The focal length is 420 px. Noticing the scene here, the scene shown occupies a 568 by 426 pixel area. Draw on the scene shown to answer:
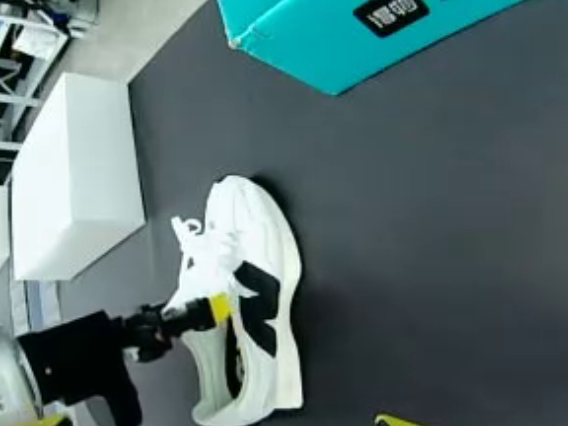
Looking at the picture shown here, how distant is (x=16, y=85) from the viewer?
3.80 m

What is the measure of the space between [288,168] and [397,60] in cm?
18.0

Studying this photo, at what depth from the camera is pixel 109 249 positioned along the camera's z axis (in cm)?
75.5

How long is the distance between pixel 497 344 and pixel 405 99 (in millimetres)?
248

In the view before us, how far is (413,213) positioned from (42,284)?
107.6 cm

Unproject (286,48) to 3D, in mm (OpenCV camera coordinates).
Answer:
(6, -151, 359)

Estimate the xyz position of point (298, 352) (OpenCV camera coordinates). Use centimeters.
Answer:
(1.9, 15.7, 45.4)

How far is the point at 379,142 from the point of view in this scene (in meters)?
0.42

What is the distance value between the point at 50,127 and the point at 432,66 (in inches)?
25.66

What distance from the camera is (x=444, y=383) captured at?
1.125 ft

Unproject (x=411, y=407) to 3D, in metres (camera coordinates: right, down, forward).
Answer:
(0.130, 0.183, 0.360)

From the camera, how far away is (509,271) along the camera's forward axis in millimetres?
320

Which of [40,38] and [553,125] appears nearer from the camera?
[553,125]

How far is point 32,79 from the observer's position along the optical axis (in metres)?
3.55

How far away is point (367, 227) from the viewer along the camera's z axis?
417 millimetres

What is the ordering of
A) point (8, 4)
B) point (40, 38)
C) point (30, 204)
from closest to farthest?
point (30, 204) < point (8, 4) < point (40, 38)

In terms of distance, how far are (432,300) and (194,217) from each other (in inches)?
14.34

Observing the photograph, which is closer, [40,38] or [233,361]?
[233,361]

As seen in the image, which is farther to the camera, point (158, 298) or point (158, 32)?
point (158, 32)

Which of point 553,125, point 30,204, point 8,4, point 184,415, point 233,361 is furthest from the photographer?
point 8,4

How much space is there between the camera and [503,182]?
1.089 feet

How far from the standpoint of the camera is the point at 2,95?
11.165 ft

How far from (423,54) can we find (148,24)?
2.33 meters
